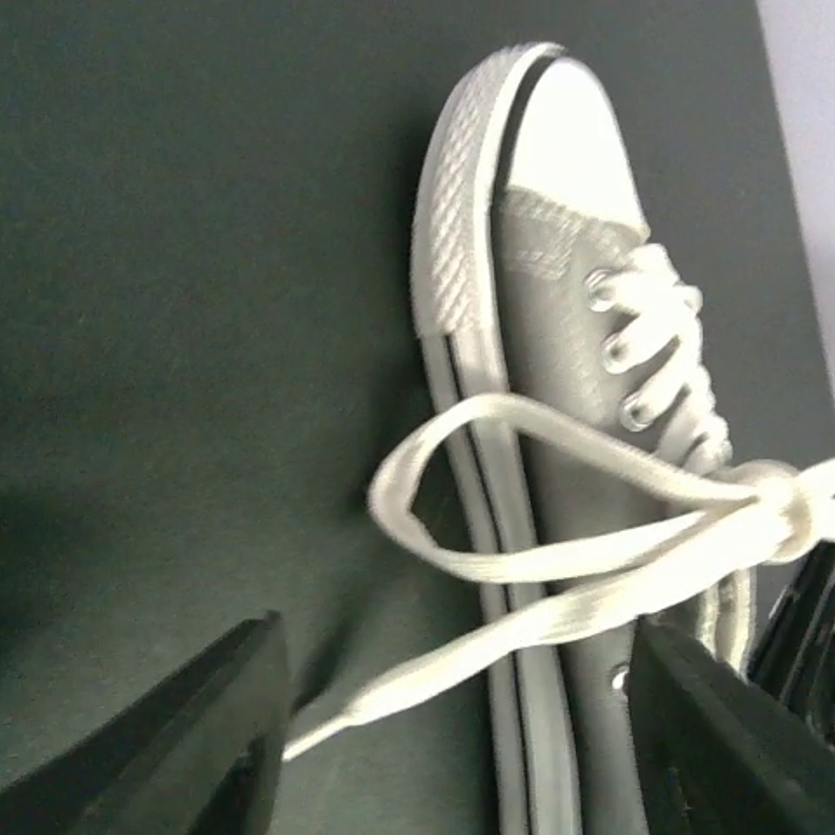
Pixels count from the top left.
**In 'from the camera, the shoe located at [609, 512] is on the ___ of the knot', which option is incorrect, right or left?**
right

**If I'm looking into the lens and want the knot moved next to the shoe, do I move it to my right or left?**
right

